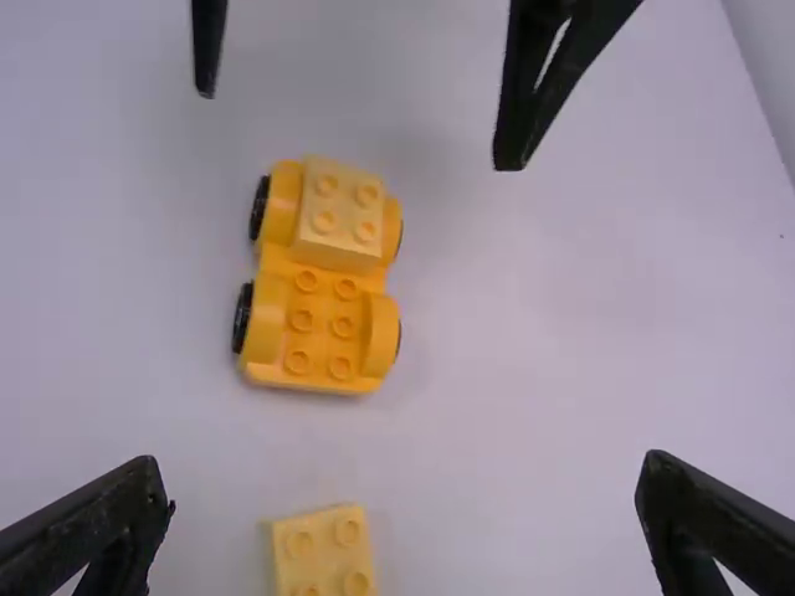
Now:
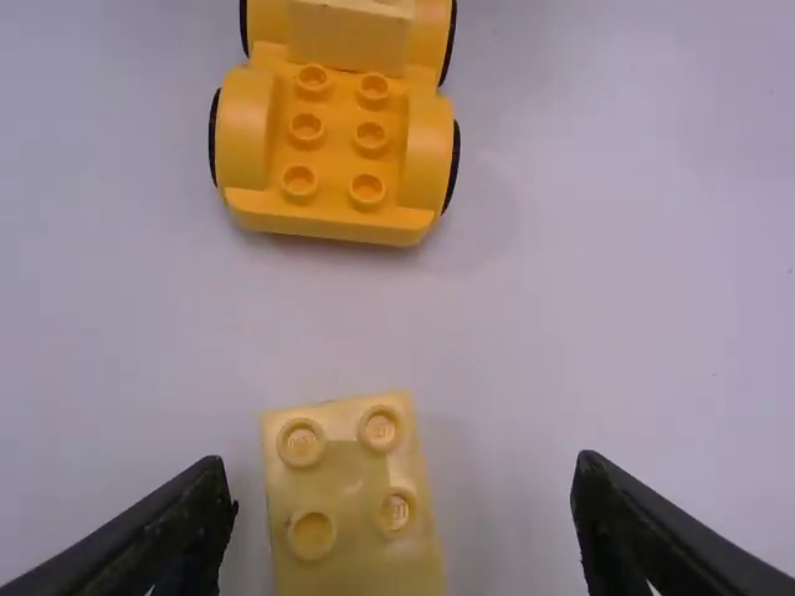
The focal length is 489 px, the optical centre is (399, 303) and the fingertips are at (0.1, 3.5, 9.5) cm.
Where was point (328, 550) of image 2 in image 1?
out of view
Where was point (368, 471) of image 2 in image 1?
[341, 559]
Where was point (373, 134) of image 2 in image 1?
[346, 325]
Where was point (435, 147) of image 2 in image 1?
[387, 340]
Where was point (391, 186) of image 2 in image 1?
[356, 362]
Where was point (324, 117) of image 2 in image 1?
[315, 311]
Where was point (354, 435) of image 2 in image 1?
[332, 537]
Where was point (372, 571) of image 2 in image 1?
out of view
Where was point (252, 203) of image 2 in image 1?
[265, 373]
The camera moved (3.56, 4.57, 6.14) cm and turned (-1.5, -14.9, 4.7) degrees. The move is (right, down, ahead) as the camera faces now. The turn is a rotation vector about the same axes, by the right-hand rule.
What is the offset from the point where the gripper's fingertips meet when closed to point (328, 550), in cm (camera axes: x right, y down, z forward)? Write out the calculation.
In image 1: out of view, so can't triangulate
Depth by eye ≈ 9.0 cm
Right of the camera = (x − centre x) × depth ÷ focal length = (328 − 399) × 9.0 ÷ 489 = -1.3 cm
Down from the camera = (y − centre y) × depth ÷ focal length = (550 − 303) × 9.0 ÷ 489 = 4.5 cm
From the fingertips = (right, down, depth) − fingertips = (-1.3, 4.5, 9.0) − (0.1, 3.5, 9.5) = (-1.4, 1.0, -0.5) cm
Between the fingers? yes
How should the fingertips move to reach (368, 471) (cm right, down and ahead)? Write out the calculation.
In image 1: (341, 559)
Lens distortion: small
Without the rotation = (341, 559) rotated by (1.5, 14.9, -4.7) degrees = (489, 544)
Parallax in x = 489 − 368 = 121 px
Pixels from centre = 489 − 399 = 90 px
Depth = (focal length × move right − pixels from centre × move ahead) ÷ parallax = (489 × 3.56 − 90 × 6.14) ÷ 121 = (1740.84 − 552.6) ÷ 121 = 1188.24 ÷ 121 = 9.8 cm
Right of the camera = (x − centre x) × depth ÷ focal length = (368 − 399) × 9.8 ÷ 489 = -0.6 cm
Down from the camera = (y − centre y) × depth ÷ focal length = (471 − 303) × 9.8 ÷ 489 = 3.4 cm
From the fingertips = (right, down, depth) − fingertips = (-0.6, 3.4, 9.8) − (0.1, 3.5, 9.5) = (-0.7, -0.1, 0.3) cm
Between the fingers? yes
